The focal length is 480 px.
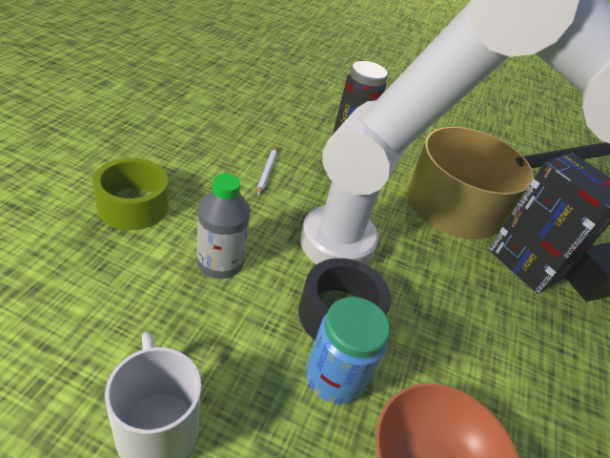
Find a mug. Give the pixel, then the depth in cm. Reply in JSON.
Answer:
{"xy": [154, 403], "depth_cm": 47.1}

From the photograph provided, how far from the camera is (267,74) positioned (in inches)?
39.65

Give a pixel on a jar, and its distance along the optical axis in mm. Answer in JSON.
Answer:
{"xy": [347, 349], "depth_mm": 438}

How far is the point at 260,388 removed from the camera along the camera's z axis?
0.51 m

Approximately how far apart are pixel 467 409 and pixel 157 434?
30.9 cm

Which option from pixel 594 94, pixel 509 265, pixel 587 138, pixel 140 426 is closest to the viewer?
pixel 594 94

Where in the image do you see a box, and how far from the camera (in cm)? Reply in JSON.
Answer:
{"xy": [555, 221], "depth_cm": 62.7}

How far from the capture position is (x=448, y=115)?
1020 mm

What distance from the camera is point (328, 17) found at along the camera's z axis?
1.30m

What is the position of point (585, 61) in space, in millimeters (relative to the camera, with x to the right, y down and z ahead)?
(231, -138, 394)

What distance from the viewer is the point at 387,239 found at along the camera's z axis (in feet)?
2.32

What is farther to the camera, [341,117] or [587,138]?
[587,138]

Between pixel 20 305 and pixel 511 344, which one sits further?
pixel 511 344

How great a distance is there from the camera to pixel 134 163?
2.162 ft

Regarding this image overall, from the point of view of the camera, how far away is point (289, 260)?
643 millimetres

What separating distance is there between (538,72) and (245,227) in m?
1.10

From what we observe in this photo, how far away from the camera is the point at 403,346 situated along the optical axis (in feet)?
1.89

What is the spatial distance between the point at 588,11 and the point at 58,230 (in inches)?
24.08

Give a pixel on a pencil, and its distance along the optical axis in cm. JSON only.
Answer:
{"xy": [267, 169], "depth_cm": 76.0}

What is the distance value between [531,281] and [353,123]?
36.5cm

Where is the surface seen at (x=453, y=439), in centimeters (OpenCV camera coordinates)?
(15.4, 21.8, 49.6)
